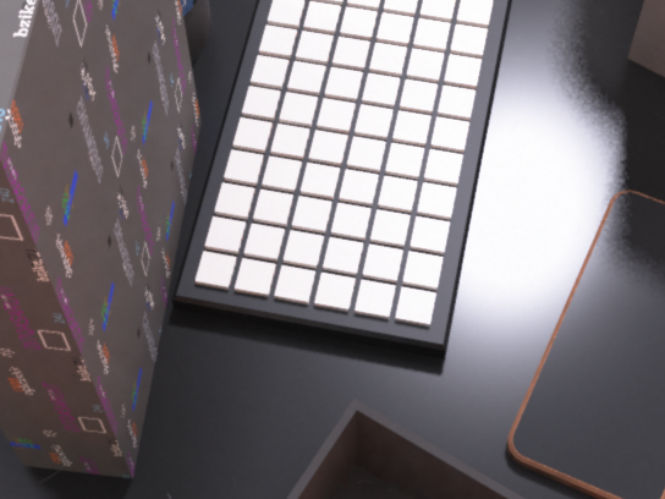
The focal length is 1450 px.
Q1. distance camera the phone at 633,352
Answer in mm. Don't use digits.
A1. six hundred sixty-four millimetres

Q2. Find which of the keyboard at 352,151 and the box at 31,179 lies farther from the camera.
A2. the keyboard

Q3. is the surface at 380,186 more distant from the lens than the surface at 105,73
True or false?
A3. true

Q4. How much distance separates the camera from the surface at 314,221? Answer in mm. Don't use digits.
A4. six hundred eighty-seven millimetres

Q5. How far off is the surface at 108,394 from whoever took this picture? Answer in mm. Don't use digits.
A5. five hundred seventy-five millimetres

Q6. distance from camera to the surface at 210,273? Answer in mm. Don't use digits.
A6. six hundred seventy-five millimetres

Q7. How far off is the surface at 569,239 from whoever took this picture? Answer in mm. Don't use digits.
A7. seven hundred one millimetres

